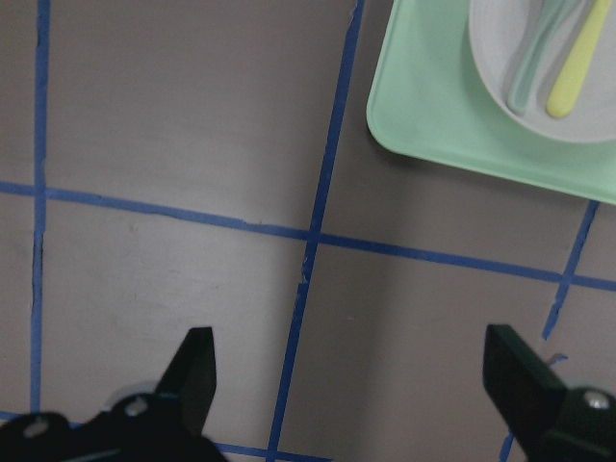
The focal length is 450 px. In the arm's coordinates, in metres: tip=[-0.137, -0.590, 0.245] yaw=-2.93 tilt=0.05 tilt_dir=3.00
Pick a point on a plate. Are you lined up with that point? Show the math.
Plate: pixel (501, 24)
Going straight down, the gripper lands at: (323, 213)
Error right in the image ≈ 0.137 m
Error up in the image ≈ 0.148 m
Image right, in the arm's axes = (cos(yaw), sin(yaw)) = (cos(-2.93), sin(-2.93)) = (-0.978, -0.210)
Image up, in the arm's axes = (-sin(yaw), cos(yaw)) = (0.210, -0.978)
Move = error right × image right + error up × image up = 0.137 × (-0.978, -0.210) + 0.148 × (0.210, -0.978) = (-0.103, -0.174) m
Target = tip + move = (-0.137, -0.590) + (-0.103, -0.174) = (-0.240, -0.764) m
Distance to move = √((-0.103)² + (-0.174)²) = 0.202 m
Lined up (within 0.02 m)? 0.202 ≥ 0.02, so no
